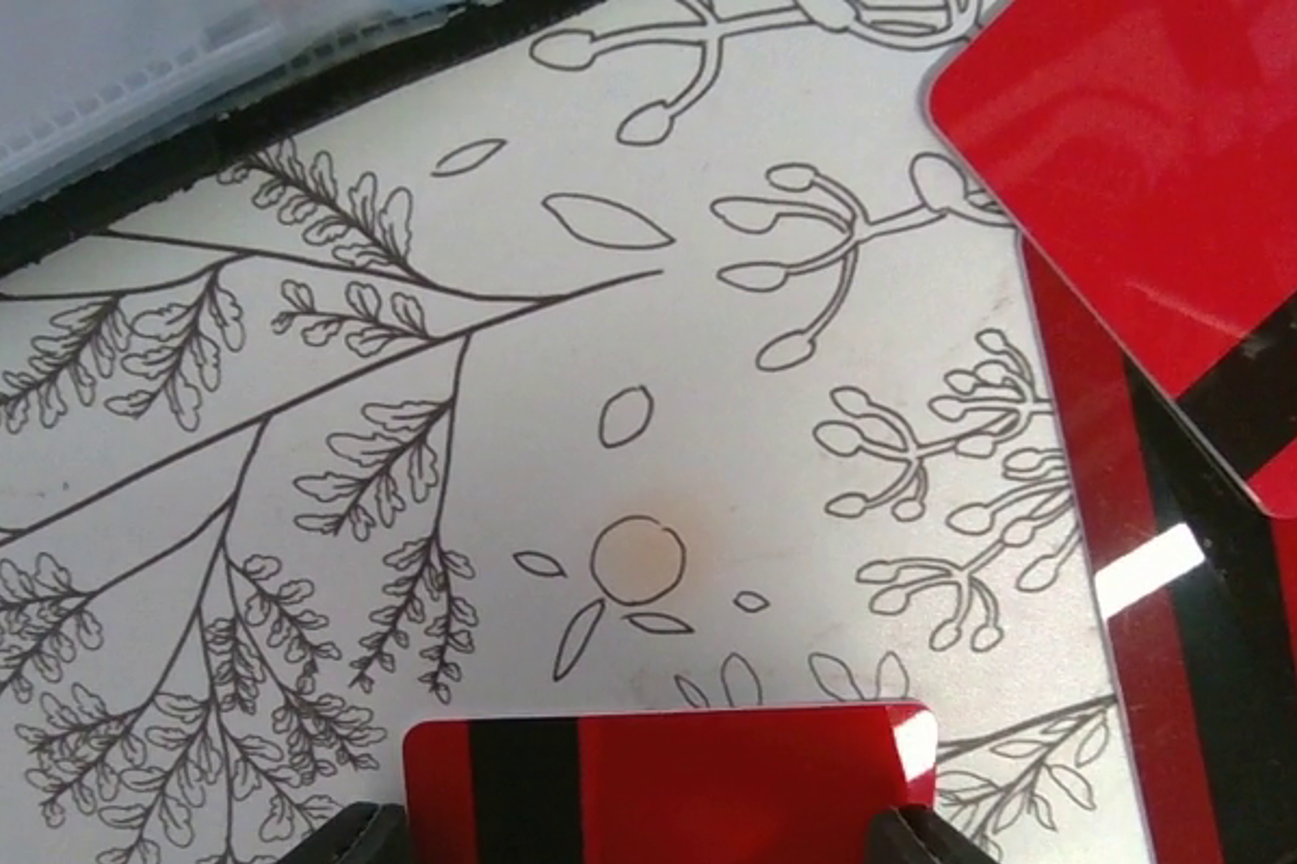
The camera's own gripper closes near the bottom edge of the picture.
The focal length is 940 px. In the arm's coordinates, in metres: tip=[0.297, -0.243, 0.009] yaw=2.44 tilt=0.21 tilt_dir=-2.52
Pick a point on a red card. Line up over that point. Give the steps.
Red card: at (687, 817)
Going straight down, the gripper lands at: (643, 851)
Offset right in the picture ≈ 0.005 m
Offset up in the picture ≈ 0.004 m
Picture right, in the arm's axes = (cos(yaw), sin(yaw)) = (cos(2.44), sin(2.44)) = (-0.764, 0.645)
Picture up, in the arm's axes = (-sin(yaw), cos(yaw)) = (-0.645, -0.764)
Move = offset right × picture right + offset up × picture up = 0.005 × (-0.764, 0.645) + 0.004 × (-0.645, -0.764) = (-0.006, 0.000) m
New position = tip + move = (0.297, -0.243) + (-0.006, 0.000) = (0.291, -0.243) m
Length of the move = √((-0.006)² + 0.000²) = 0.006 m
Already lined up (within 0.02 m)? 0.006 < 0.02, so yes
